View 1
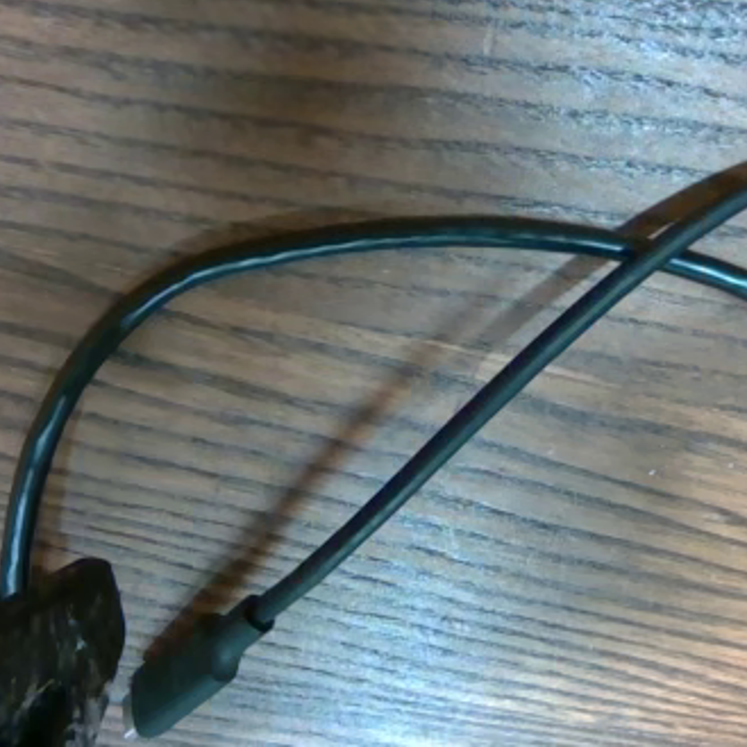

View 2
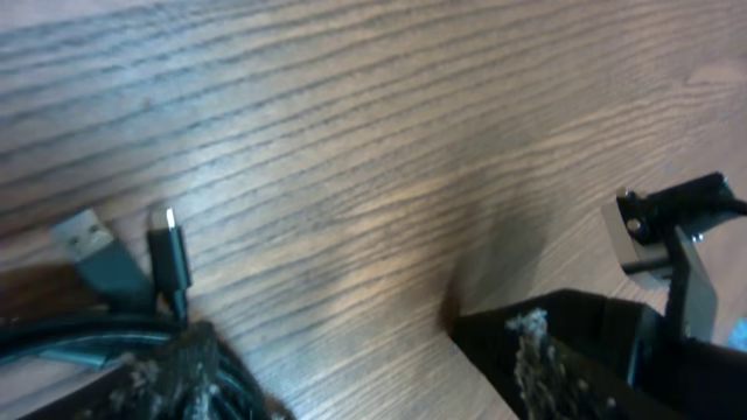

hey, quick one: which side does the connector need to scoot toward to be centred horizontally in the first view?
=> right
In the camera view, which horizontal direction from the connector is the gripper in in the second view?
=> right
